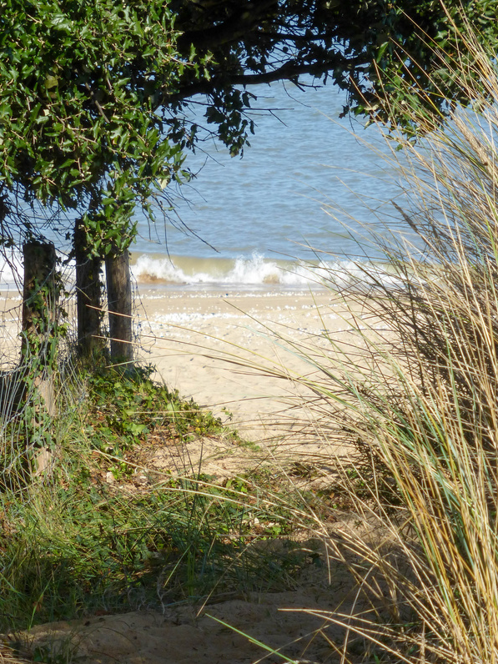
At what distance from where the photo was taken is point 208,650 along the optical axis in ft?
22.8

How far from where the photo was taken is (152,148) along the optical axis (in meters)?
8.64

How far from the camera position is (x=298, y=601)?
7.41 meters

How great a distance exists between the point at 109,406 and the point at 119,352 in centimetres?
131

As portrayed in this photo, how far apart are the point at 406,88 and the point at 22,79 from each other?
7.88ft

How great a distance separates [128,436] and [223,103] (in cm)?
269

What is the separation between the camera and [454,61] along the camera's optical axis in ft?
28.4

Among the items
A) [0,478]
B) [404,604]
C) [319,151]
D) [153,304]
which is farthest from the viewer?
[319,151]

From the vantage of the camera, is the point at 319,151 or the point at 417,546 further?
the point at 319,151

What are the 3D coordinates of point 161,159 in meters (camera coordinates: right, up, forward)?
(-0.47, 0.93, 8.66)

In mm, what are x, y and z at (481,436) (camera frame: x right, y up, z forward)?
(651, -293, 4512)

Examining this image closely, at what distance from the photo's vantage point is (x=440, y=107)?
10.3 metres

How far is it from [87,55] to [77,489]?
12.0ft

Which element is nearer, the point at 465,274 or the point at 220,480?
the point at 465,274

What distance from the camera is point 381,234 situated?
21.2 ft

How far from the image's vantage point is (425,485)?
4.19m

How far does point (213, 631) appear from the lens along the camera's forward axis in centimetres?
725

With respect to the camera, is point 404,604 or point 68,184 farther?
point 68,184

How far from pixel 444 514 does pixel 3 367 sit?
32.2 feet

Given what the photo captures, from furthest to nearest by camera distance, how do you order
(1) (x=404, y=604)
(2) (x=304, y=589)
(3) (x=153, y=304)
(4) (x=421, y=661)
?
(3) (x=153, y=304) > (2) (x=304, y=589) > (1) (x=404, y=604) > (4) (x=421, y=661)

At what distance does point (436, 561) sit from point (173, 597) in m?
4.10

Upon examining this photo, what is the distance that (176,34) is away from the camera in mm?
8360

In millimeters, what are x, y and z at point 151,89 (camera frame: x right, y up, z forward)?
(-533, 1325, 8752)
